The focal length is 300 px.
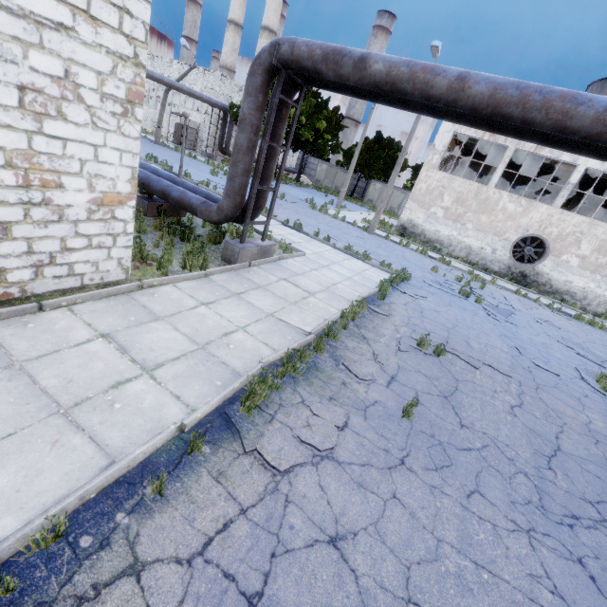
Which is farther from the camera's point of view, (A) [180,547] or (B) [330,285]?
(B) [330,285]

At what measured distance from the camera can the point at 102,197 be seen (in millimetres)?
5074

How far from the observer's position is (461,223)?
2247 cm

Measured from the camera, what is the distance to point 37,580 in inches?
86.7

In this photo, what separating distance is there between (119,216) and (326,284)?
587 cm

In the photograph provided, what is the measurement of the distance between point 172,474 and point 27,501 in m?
1.13

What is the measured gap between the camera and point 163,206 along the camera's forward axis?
10180 mm

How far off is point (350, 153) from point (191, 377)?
43.5 metres

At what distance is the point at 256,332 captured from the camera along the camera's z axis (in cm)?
595

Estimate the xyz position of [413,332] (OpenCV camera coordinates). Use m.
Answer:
(3.02, 0.80, 8.37)

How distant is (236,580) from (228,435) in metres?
1.43

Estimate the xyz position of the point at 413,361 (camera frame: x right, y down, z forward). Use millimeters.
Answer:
(2484, 1323, 6883)

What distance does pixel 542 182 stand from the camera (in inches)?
1234

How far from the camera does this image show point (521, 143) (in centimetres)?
1978

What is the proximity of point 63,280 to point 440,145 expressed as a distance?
2447 cm

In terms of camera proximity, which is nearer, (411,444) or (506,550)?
(506,550)

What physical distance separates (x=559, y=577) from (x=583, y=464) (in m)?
2.97

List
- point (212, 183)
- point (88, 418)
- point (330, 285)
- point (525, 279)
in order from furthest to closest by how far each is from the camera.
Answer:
point (525, 279), point (212, 183), point (330, 285), point (88, 418)

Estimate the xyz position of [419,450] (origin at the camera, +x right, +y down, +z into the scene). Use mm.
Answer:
(1735, 2188, 4531)

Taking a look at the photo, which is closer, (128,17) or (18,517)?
(18,517)

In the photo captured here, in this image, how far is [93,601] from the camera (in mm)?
2197

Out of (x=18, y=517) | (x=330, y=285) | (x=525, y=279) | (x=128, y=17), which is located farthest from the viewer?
(x=525, y=279)

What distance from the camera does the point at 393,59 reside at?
5.61 m
